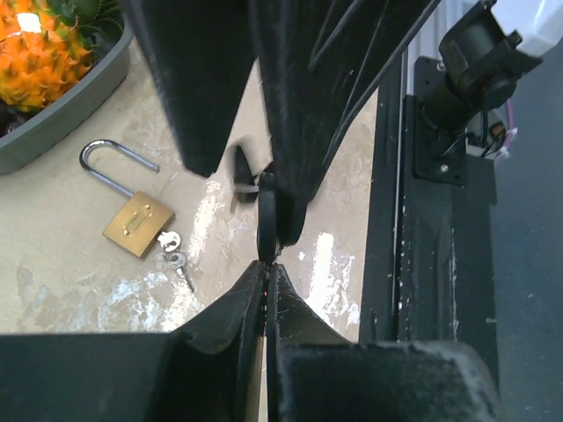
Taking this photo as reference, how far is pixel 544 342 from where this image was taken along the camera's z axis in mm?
374

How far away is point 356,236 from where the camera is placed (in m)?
0.391

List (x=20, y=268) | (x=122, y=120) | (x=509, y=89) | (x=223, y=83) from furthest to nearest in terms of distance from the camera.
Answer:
(x=122, y=120), (x=509, y=89), (x=20, y=268), (x=223, y=83)

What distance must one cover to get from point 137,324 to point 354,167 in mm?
295

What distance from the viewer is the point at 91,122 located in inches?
15.18

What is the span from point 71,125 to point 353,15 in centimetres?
37.0

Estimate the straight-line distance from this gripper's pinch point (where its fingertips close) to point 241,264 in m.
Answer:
0.216

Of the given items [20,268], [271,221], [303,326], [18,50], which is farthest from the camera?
[20,268]

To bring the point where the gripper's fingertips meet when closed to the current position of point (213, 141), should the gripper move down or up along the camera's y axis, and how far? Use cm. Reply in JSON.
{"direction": "up", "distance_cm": 5.3}

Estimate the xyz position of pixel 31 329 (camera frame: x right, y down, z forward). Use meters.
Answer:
(-0.231, 0.104, 0.306)

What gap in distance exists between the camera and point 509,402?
34.6 cm

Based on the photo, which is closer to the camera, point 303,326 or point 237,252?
point 303,326

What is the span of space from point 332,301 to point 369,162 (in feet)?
0.589

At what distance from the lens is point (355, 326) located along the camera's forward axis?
35.5cm

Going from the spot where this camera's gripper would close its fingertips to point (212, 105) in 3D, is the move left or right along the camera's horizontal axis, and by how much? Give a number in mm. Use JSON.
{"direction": "left", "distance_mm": 19}

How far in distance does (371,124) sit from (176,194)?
26.3 centimetres

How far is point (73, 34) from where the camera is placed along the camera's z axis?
1.066ft

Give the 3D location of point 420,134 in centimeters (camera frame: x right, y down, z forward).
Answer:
(17.4, -10.2, 44.3)

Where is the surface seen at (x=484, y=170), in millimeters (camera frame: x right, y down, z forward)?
(258, -57, 445)

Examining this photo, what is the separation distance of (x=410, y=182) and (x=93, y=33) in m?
0.392

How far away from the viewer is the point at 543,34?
0.985 ft

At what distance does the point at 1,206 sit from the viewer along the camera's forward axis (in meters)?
0.339

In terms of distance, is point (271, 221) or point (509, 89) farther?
point (509, 89)

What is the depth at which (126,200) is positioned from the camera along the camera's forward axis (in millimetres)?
362

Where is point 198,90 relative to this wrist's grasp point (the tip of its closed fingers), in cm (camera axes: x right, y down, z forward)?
(-2.3, -6.7, -3.0)

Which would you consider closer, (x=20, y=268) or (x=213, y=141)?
(x=213, y=141)

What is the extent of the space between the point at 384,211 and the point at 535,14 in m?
0.228
